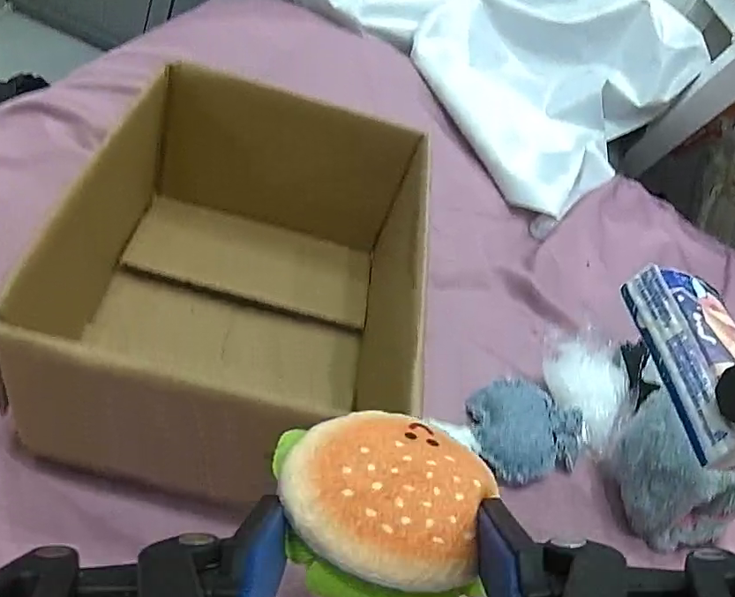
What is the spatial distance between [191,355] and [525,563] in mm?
247

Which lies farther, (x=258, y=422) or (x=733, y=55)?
(x=733, y=55)

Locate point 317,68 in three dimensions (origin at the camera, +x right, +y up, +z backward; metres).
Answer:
(-0.045, 0.205, -0.559)

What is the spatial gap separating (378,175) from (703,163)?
77.3cm

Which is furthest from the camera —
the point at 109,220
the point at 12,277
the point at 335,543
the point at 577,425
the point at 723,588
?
the point at 577,425

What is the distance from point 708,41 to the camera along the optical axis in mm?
887

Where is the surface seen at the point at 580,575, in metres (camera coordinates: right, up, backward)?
(0.031, -0.040, -0.086)

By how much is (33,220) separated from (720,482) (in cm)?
39.6

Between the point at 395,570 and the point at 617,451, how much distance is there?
0.25 metres

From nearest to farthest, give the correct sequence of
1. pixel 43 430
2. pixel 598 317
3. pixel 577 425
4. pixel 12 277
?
pixel 12 277, pixel 43 430, pixel 577 425, pixel 598 317

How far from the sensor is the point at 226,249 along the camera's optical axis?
14.67 inches

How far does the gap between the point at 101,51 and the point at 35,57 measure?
0.512ft

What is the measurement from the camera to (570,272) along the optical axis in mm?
480

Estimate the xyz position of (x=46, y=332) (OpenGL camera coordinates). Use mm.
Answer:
(-132, -12, -248)

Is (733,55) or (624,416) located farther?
(733,55)

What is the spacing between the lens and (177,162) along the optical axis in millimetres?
372

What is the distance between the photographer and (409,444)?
0.482ft

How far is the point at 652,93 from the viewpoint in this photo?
2.242 feet

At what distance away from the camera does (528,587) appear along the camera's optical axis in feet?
0.31

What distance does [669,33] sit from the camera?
0.67 meters

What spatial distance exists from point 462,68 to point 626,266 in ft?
0.85

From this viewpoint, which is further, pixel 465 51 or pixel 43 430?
pixel 465 51

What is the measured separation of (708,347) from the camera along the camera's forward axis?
187 mm
